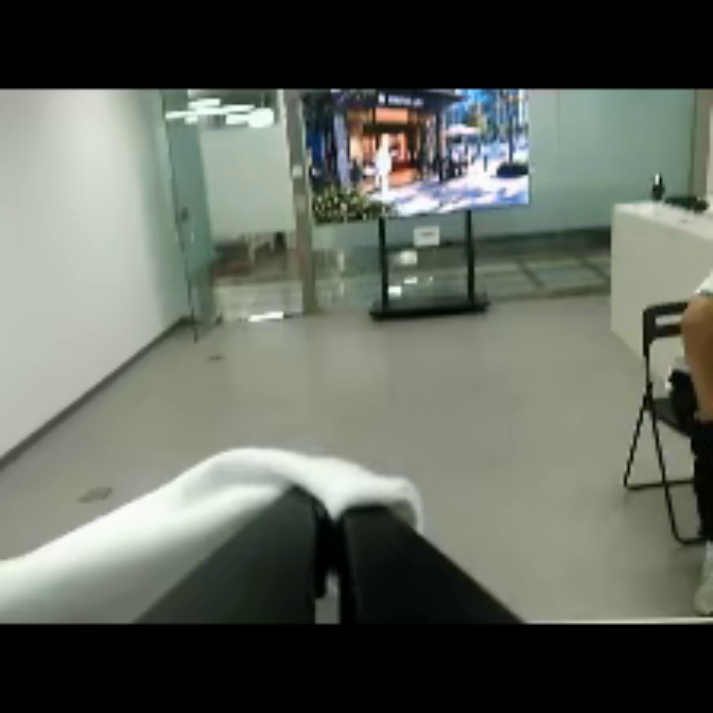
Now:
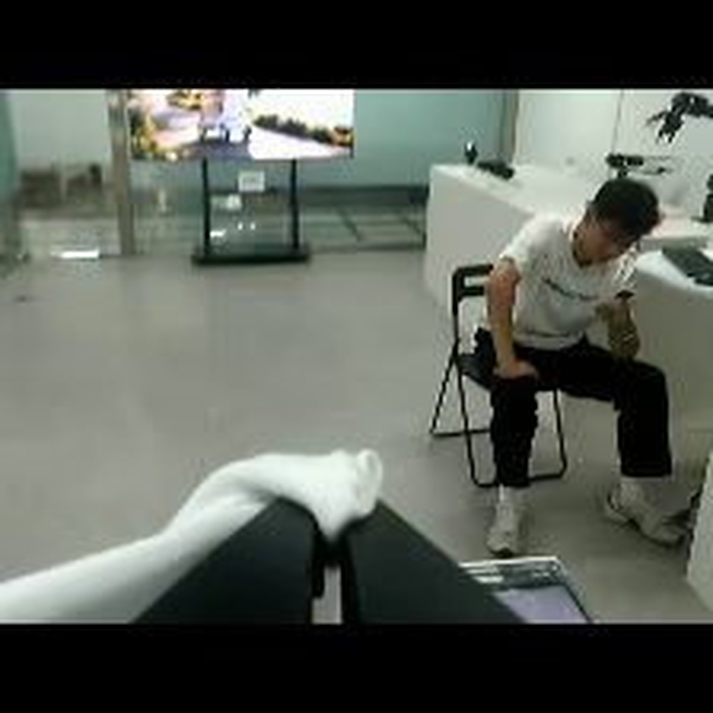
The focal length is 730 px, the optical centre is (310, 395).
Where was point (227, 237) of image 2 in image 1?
[404, 291]
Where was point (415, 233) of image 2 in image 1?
[599, 277]
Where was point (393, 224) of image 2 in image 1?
[575, 269]
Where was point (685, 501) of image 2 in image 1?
out of view
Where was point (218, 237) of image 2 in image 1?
[395, 292]
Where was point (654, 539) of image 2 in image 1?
out of view
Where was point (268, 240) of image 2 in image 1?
[445, 292]
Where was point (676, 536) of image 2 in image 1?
out of view
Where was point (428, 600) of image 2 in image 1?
on the gripper
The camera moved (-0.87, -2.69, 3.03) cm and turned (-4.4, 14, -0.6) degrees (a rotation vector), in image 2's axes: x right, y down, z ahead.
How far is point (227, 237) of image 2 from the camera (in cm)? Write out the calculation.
Match in image 1: (404, 291)
Lens distortion: small
Corrected for the turn = (404, 291) rotated by (4.4, -14, 0.6) degrees = (226, 233)
Disparity in y = 233 - 237 = -4 px, too small to triangulate
Estimated depth ~ 510.1 cm
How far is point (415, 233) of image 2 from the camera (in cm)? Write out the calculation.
Match in image 1: (599, 277)
Lens distortion: small
Corrected for the turn = (599, 277) rotated by (4.4, -14, 0.6) degrees = (411, 230)
Disparity in x = 411 - 415 = -4 px, too small to triangulate
Estimated depth ~ 533.2 cm
